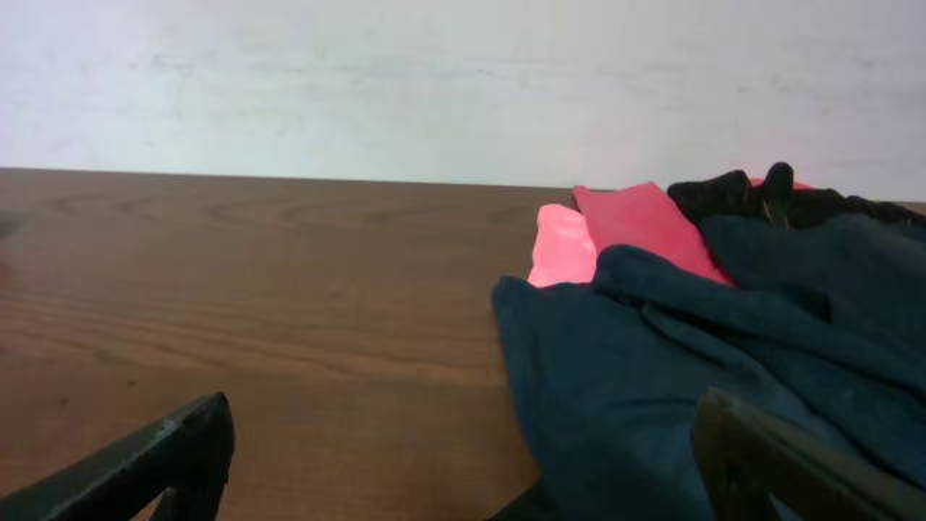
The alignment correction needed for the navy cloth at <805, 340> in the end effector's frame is 21 cm to the right and 9 cm down.
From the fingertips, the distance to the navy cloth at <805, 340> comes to 28 cm.
